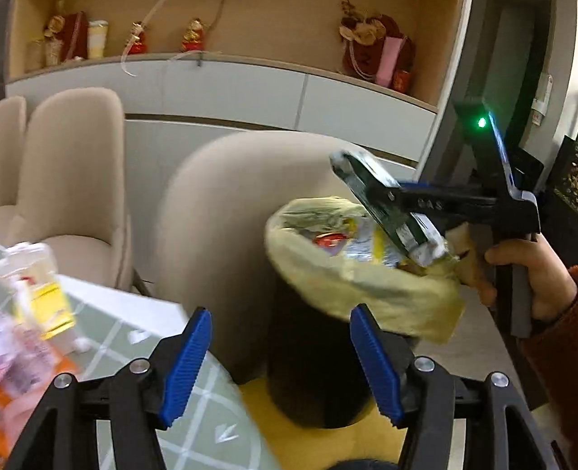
How far does the green table at <201, 444> lie from the point of view of this shot? Answer: 5.5 inches
Estimate how far the trash bin at <318, 363> lies from the green table at <201, 444> in the physical scene. Answer: 6.7 inches
Where along the depth axis is point <338, 10>, counting from the camera? Answer: 29.8 inches
Where along the depth axis is the trash bin at <318, 363>, counting from the camera? Answer: 11.2 inches
What distance separates point <102, 239> from the camera? Answer: 28.2 inches
